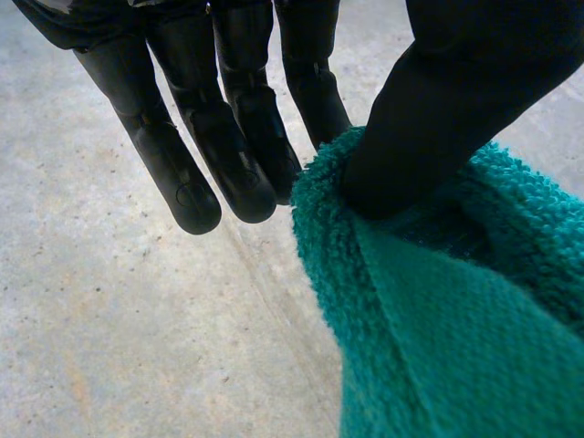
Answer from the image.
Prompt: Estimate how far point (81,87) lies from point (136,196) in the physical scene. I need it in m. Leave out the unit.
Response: 0.353

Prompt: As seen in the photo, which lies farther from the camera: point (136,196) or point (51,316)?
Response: point (136,196)

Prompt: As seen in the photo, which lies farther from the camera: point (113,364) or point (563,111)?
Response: point (563,111)

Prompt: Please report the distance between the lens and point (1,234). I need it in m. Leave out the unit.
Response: 0.678

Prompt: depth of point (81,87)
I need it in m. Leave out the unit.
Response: 0.869

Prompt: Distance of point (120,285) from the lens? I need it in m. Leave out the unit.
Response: 0.666

